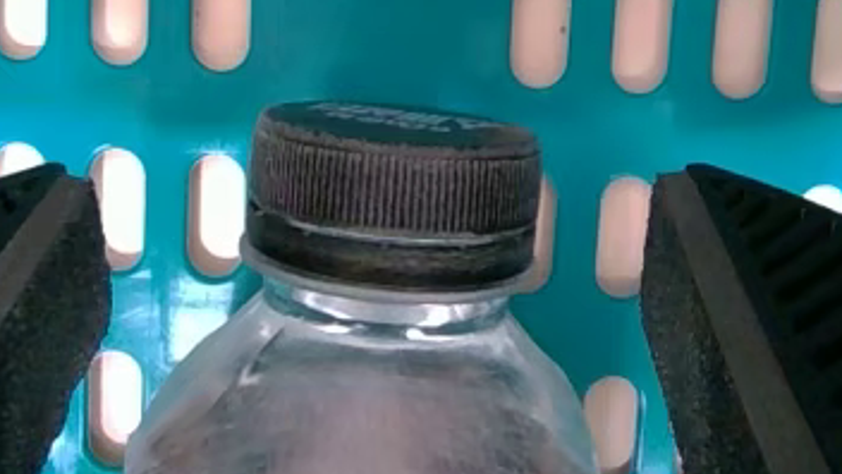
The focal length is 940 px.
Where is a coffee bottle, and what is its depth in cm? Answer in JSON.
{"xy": [360, 458], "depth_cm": 10.9}
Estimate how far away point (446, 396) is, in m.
0.115
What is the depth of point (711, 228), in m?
0.107
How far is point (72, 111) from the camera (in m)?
0.166
